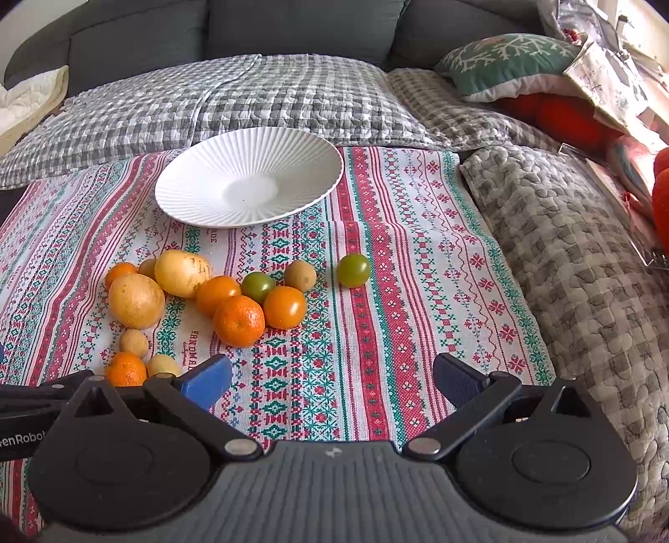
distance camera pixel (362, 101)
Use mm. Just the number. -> 434
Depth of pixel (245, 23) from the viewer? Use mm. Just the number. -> 641
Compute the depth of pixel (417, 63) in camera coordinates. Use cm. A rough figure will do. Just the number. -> 71
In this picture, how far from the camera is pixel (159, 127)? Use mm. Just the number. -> 393
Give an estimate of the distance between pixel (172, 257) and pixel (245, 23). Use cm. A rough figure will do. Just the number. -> 85
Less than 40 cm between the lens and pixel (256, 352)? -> Yes
